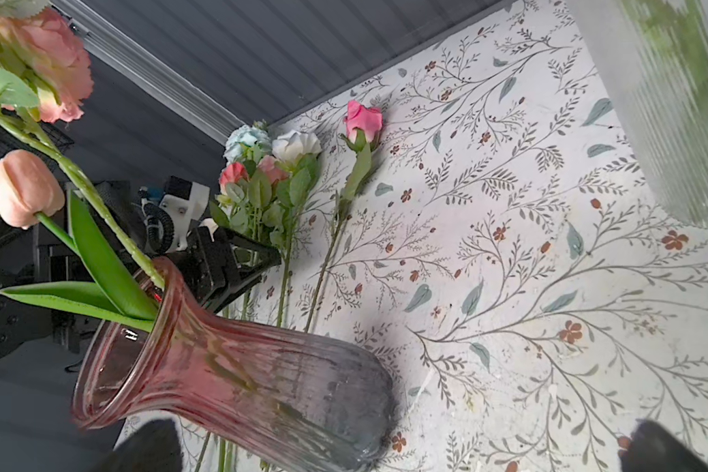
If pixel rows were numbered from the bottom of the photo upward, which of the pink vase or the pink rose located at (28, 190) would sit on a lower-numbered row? the pink vase
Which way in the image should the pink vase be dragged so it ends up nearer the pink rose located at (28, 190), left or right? left
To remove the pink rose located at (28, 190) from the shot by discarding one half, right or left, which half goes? left
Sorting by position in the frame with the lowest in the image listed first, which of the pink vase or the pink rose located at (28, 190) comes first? the pink vase
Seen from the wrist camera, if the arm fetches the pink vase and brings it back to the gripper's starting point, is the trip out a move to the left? yes
